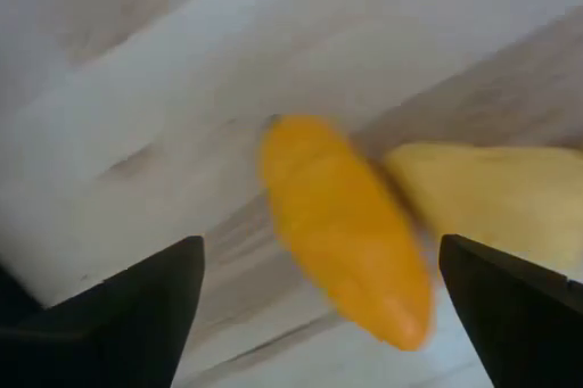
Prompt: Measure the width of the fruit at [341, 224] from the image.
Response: 4.7 cm

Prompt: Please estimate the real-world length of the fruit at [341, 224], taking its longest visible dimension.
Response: 11.3 cm

